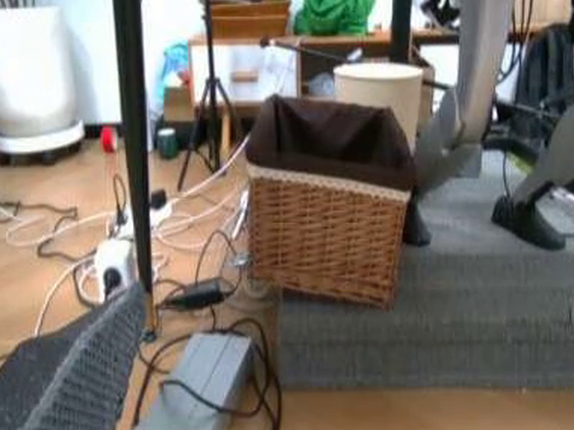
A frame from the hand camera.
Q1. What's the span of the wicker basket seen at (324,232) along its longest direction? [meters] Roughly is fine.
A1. 0.29 m

